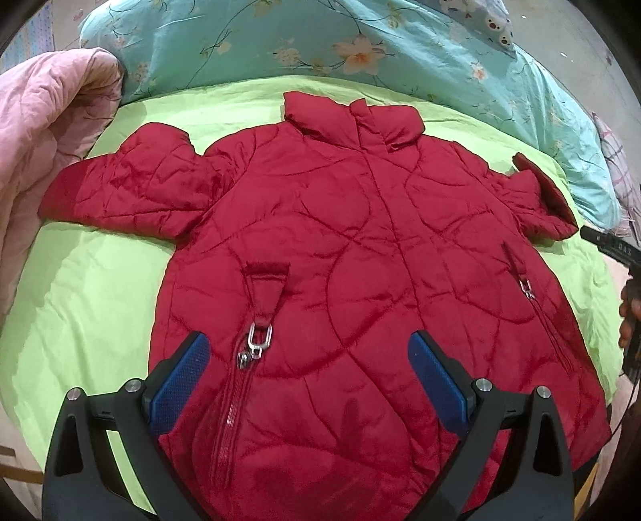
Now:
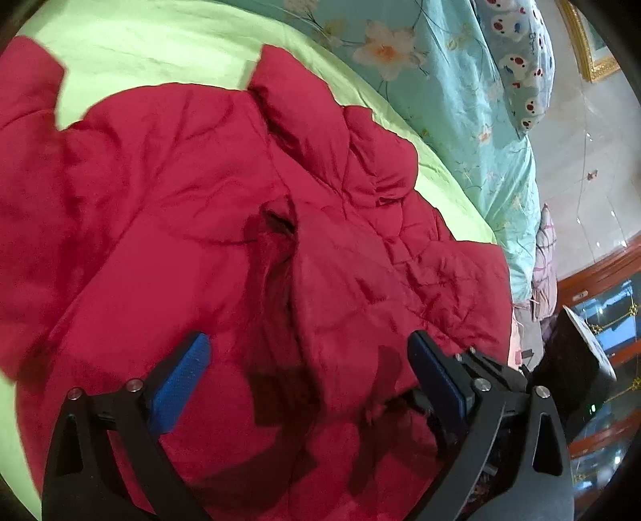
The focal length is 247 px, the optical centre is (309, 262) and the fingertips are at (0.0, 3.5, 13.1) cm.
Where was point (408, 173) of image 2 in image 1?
[405, 124]
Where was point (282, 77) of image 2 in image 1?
[298, 105]
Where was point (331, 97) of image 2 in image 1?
[334, 102]
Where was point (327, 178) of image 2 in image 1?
[346, 144]
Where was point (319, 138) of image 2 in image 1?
[330, 125]
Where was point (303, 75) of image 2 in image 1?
[309, 98]
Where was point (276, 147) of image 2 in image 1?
[309, 139]
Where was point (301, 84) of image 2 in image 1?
[310, 104]
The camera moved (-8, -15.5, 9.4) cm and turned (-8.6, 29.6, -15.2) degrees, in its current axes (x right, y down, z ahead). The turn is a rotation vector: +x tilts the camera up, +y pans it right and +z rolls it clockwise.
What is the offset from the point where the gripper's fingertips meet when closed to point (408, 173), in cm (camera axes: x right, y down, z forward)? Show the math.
Match in image 1: (405, 124)
Lens distortion: too large to triangulate
Estimated depth ≈ 28.9 cm
Right of the camera ≈ 12.9 cm
Down from the camera ≈ -11.5 cm
From the fingertips = (right, down, depth) - fingertips = (12.9, -11.5, 28.9) - (0.0, 3.5, 13.1) = (12.9, -15.0, 15.8) cm
Is that point where the fingertips would close? no
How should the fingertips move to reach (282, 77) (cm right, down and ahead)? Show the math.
Match in image 1: (298, 105)
Lens distortion: too large to triangulate
Estimated depth ≈ 18.4 cm
Right of the camera ≈ -2.5 cm
Down from the camera ≈ -17.3 cm
From the fingertips = (right, down, depth) - fingertips = (-2.5, -17.3, 18.4) - (0.0, 3.5, 13.1) = (-2.5, -20.8, 5.3) cm
Is that point where the fingertips would close? no
